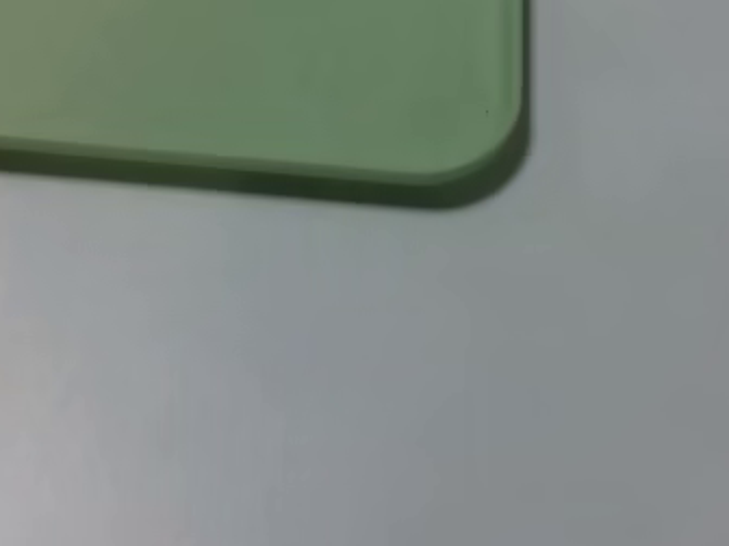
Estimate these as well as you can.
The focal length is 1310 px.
In camera coordinates, the spot at (x=361, y=345) has a depth of 15.2 in.
In camera coordinates, the spot at (x=226, y=518) has a depth of 14.0 in.
In camera coordinates, the spot at (x=510, y=466) has a depth of 14.5 in.
In camera coordinates, the spot at (x=220, y=280) has a depth of 15.5 in.
In camera coordinates, the spot at (x=126, y=70) has a depth of 16.8 in.
